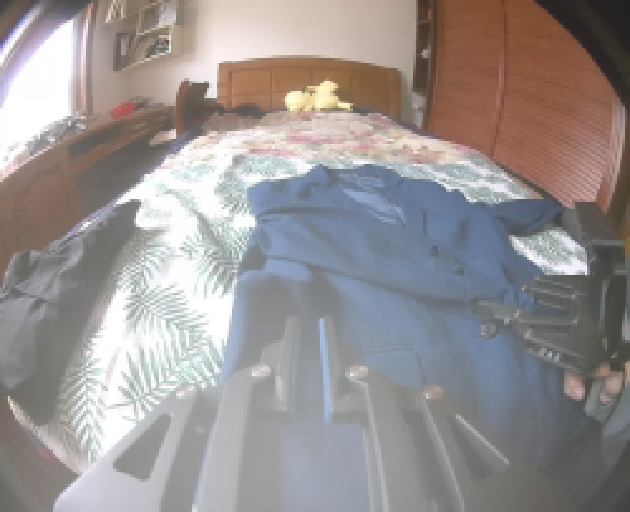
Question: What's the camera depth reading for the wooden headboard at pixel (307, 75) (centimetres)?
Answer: 145.9 cm

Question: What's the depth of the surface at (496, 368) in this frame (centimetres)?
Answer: 15.3 cm

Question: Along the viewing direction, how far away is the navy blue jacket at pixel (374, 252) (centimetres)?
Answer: 28.2 cm

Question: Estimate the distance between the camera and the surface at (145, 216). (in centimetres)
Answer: 38.0 cm

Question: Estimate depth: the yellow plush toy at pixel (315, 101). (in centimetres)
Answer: 143.4 cm

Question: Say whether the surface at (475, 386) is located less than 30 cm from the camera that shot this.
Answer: yep

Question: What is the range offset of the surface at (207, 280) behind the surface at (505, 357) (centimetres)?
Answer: 8.8 cm

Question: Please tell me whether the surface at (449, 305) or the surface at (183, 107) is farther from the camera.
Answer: the surface at (183, 107)

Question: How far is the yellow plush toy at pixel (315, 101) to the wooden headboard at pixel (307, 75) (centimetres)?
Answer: 31.1 cm

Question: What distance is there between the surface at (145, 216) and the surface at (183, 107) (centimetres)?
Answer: 96.6 cm

